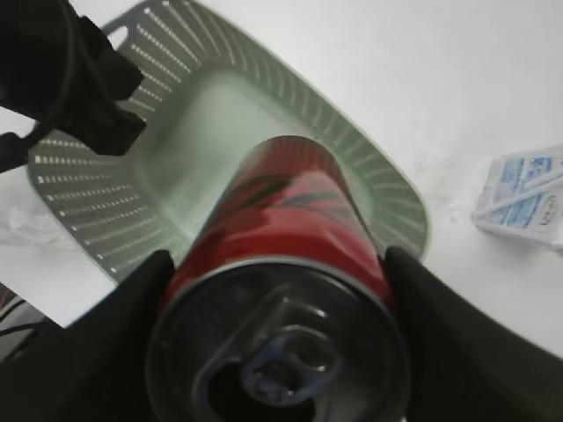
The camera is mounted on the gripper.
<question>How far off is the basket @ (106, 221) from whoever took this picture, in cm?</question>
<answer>31.6cm</answer>
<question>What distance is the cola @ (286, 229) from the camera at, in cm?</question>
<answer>9.9cm</answer>
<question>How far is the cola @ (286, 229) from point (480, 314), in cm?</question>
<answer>4.4cm</answer>
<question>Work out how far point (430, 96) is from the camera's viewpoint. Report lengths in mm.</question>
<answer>367mm</answer>
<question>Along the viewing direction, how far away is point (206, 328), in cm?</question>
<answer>9.0cm</answer>
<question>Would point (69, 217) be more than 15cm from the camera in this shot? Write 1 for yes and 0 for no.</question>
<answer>1</answer>
